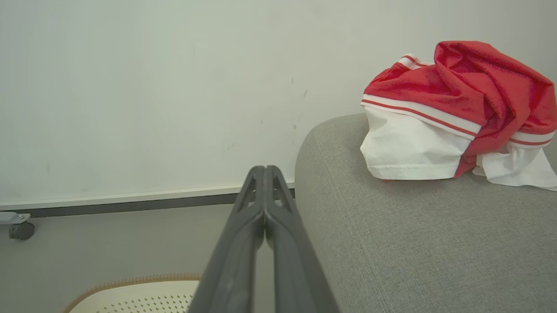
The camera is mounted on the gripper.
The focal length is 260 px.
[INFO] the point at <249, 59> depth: 24.5 in
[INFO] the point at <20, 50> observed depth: 23.1 in
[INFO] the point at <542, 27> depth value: 23.5 in
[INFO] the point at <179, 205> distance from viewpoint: 32.3 in
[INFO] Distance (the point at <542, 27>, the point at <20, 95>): 53.1 in
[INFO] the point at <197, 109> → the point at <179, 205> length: 13.4 in
